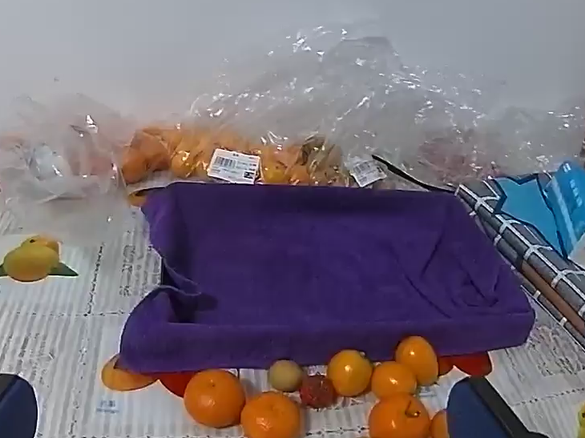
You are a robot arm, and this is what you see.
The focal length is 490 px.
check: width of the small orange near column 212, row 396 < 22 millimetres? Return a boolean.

false

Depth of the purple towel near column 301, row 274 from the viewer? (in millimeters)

458 millimetres.

